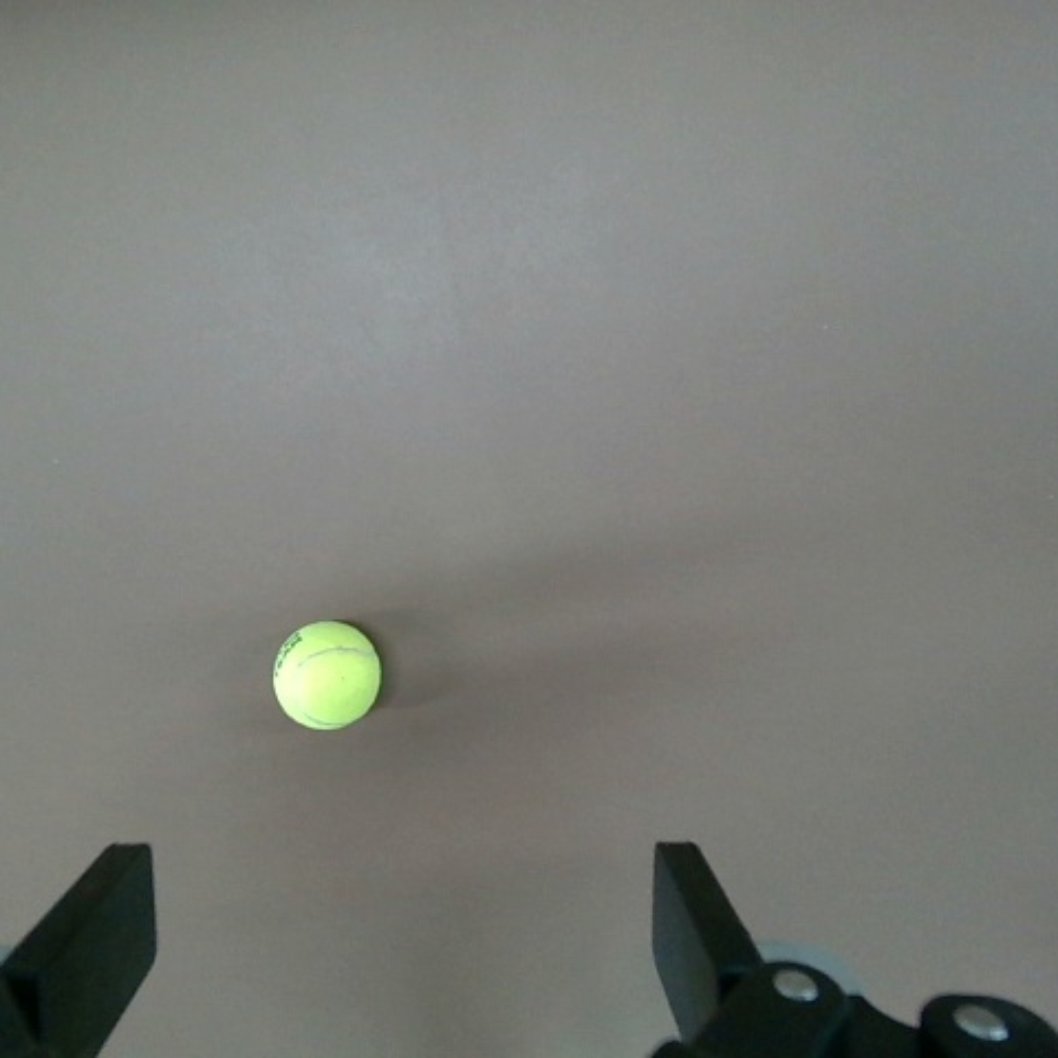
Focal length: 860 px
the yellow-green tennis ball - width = 67mm
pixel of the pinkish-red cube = not in view
